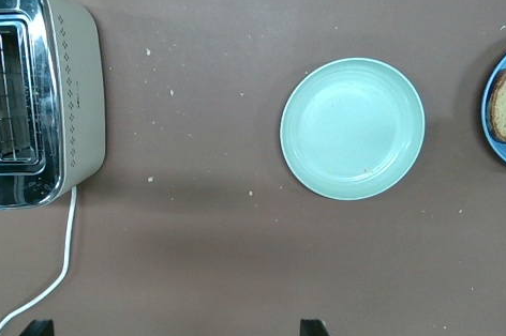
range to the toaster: 416 mm.
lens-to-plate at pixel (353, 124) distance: 589 mm.
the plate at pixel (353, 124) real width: 197 mm.
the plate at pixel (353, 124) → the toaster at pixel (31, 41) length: 427 mm.
